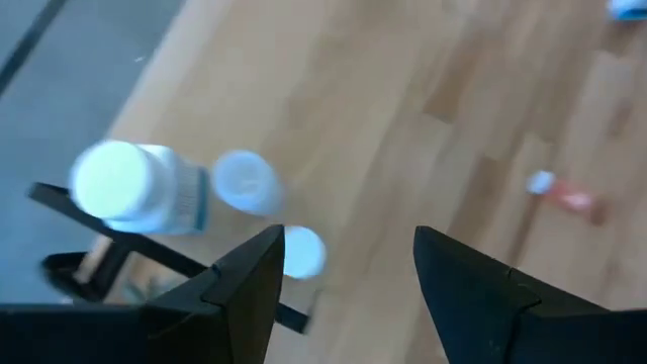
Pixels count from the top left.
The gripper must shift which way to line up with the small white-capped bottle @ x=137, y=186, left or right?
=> From what I can see, left.
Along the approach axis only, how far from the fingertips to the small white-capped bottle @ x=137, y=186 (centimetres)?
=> About 5.2 centimetres.
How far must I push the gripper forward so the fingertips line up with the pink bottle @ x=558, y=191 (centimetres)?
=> Still 25.8 centimetres.
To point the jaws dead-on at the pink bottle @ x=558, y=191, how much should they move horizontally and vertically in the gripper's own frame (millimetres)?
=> You'd move 261 millimetres right and 81 millimetres down.
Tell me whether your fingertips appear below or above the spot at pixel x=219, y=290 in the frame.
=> In the frame, the fingertips are above the spot at pixel x=219, y=290.
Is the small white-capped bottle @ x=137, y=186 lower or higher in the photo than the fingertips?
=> The small white-capped bottle @ x=137, y=186 is higher in the photo.
